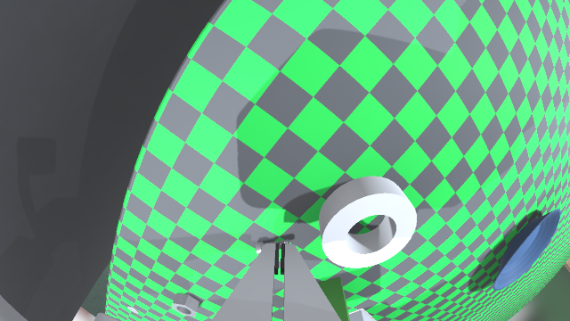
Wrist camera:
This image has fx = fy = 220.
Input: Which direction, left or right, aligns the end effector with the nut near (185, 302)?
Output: left
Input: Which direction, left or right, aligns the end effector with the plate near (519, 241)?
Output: right
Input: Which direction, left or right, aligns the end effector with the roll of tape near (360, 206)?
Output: right
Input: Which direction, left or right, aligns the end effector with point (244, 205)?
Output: left
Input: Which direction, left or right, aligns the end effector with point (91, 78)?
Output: left
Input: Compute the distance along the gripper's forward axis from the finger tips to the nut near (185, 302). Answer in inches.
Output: about 0.4 in
